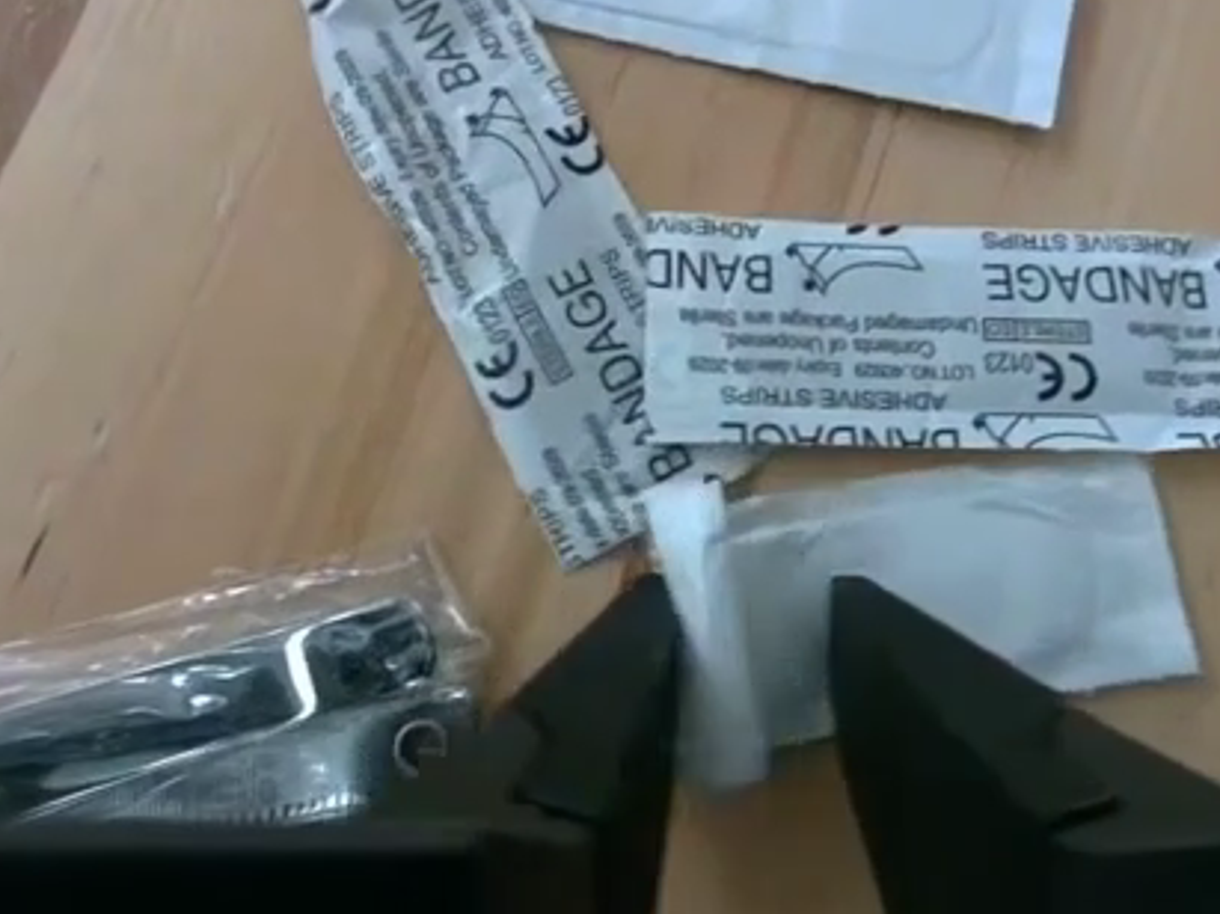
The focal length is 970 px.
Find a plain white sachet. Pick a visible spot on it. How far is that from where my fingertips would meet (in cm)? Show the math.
Where the fingertips would meet: at (751, 636), depth ≈ 11.0 cm
Plain white sachet: at (909, 13), depth ≈ 10.1 cm
Forward = object depth − fingertip depth = 10.1 − 11.0 = -0.9 cm
Right of the fingertips ≈ 1.6 cm
Down from the fingertips ≈ -6.7 cm
Distance = √(forward² + right² + down²) = √((-0.9)² + 1.6² + (-6.7)²) = 6.9 cm
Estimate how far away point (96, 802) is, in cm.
9.2
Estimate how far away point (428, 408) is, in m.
0.096
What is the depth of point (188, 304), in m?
0.095
